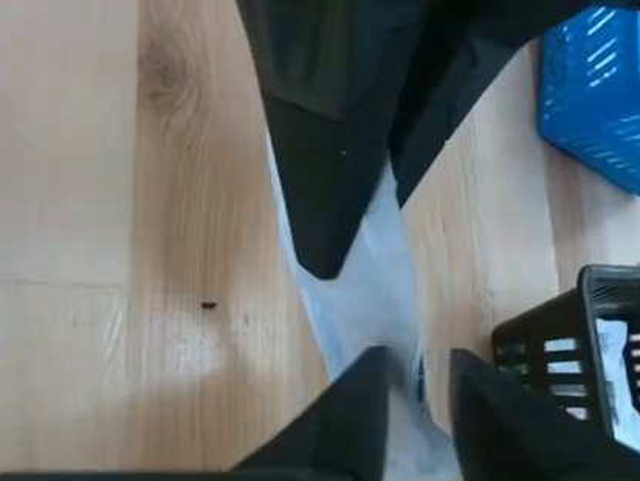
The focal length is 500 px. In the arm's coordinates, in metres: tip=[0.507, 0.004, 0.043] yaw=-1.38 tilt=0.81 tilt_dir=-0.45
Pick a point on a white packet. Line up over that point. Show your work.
White packet: pixel (361, 304)
Spot straight below the gripper: (418, 366)
Offset right in the image ~ -0.014 m
Offset up in the image ~ 0.013 m
Image right, in the arm's axes = (cos(yaw), sin(yaw)) = (cos(-1.38), sin(-1.38)) = (0.190, -0.982)
Image up, in the arm's axes = (-sin(yaw), cos(yaw)) = (0.982, 0.190)
Move = offset right * image right + offset up * image up = -0.014 * (0.190, -0.982) + 0.013 * (0.982, 0.190) = (0.010, 0.016) m
Target = tip + move = (0.507, 0.004) + (0.010, 0.016) = (0.517, 0.020) m
Length of the move = sqrt(0.010**2 + 0.016**2) = 0.019 m
Already lined up (within 0.02 m)? 0.019 < 0.02, so yes
